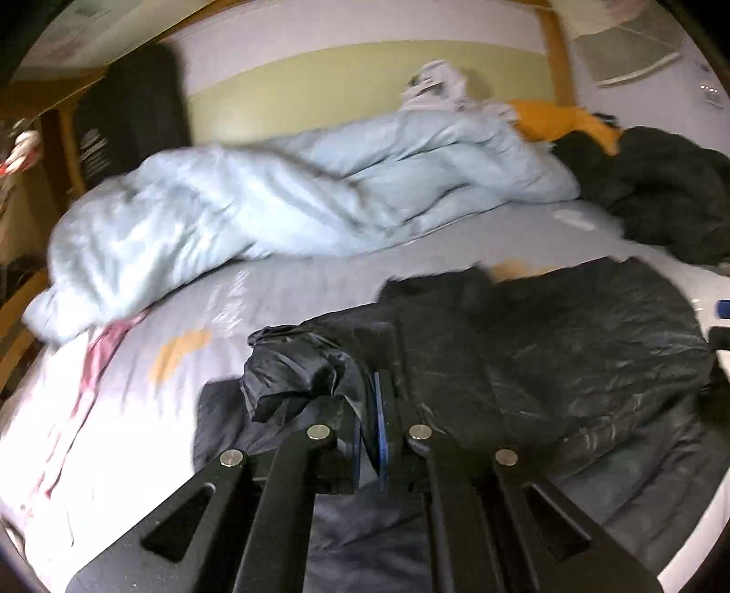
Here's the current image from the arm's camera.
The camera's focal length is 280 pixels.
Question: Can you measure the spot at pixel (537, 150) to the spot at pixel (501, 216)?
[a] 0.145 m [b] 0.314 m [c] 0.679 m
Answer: b

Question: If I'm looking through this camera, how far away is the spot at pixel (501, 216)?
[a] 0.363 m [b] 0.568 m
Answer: b

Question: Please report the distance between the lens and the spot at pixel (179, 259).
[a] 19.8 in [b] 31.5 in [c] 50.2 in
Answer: a

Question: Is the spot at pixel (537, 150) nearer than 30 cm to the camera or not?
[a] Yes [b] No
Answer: b

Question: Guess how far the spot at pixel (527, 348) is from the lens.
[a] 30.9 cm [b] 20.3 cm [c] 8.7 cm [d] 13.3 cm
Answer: b

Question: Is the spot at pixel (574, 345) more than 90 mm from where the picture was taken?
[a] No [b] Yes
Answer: b

